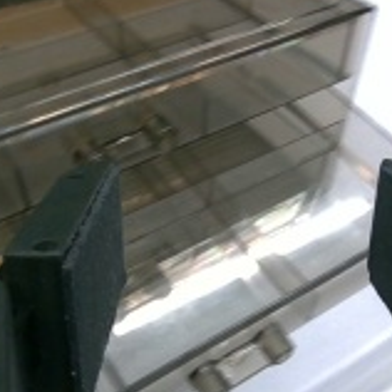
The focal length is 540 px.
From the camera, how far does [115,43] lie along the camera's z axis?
0.263 metres

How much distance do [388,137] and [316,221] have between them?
6.6 cm

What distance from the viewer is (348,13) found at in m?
0.219

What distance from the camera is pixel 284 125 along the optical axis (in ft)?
0.827

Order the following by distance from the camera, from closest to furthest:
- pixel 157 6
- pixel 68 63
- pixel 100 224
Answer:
pixel 100 224, pixel 68 63, pixel 157 6

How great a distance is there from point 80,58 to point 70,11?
4.1 centimetres

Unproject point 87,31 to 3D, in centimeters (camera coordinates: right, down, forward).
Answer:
(-5.2, -8.0, 26.8)

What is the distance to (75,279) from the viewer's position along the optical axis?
80 mm

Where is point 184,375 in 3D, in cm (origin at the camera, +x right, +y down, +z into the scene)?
(-0.3, 5.6, 16.5)

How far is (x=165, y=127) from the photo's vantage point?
18.9cm

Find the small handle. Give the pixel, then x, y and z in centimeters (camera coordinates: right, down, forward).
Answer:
(244, 363), at (1.6, 5.4, 16.9)

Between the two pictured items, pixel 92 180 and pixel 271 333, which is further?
pixel 271 333

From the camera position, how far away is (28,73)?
9.36 inches

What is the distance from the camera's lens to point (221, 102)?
0.207 meters

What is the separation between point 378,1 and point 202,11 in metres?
0.242

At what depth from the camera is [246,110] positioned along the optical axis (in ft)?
0.713

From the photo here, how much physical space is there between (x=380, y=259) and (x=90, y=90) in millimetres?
110

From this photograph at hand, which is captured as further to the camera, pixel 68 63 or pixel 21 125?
pixel 68 63
